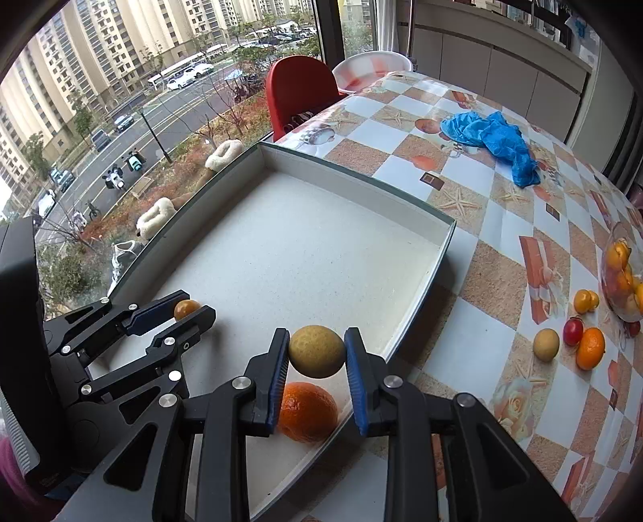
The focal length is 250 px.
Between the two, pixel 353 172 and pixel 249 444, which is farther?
pixel 353 172

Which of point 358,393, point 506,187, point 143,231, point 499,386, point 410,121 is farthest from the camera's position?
point 143,231

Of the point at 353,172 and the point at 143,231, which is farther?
the point at 143,231

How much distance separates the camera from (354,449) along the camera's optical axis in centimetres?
13.0

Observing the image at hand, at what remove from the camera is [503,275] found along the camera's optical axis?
170 mm

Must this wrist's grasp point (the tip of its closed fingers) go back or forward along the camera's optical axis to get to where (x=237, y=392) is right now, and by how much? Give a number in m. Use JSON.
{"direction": "back", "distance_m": 0.060}

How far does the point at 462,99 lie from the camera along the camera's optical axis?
0.328 metres

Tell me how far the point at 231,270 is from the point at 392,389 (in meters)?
0.164

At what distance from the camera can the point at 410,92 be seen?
0.339m

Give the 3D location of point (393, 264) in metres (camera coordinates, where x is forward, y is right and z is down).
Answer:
(0.186, 0.061, -0.008)

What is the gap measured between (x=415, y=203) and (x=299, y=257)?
10.2 centimetres

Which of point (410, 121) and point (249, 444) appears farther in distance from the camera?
point (410, 121)

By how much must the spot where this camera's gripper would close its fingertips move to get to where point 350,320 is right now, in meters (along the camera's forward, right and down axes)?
(0.040, 0.023, -0.004)

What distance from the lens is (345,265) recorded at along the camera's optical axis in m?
0.190

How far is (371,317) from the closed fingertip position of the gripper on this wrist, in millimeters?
55

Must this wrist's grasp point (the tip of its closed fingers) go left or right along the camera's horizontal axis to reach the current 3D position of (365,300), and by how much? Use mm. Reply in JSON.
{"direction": "right", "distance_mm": 35}

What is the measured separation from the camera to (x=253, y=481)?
0.399 ft

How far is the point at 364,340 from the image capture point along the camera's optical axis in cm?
16.2

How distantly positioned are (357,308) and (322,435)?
0.090m

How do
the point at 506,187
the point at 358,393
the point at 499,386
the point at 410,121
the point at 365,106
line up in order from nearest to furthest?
1. the point at 358,393
2. the point at 499,386
3. the point at 506,187
4. the point at 410,121
5. the point at 365,106

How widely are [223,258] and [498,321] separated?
236 millimetres

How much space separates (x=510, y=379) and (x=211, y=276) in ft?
0.843

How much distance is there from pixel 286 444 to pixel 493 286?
199 mm

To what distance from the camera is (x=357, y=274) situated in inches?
7.31

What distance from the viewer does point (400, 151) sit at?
25.6cm

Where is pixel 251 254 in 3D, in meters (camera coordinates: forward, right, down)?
(0.204, -0.054, -0.016)

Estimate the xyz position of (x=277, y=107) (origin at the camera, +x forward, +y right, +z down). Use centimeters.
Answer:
(68.5, -12.8, -56.2)
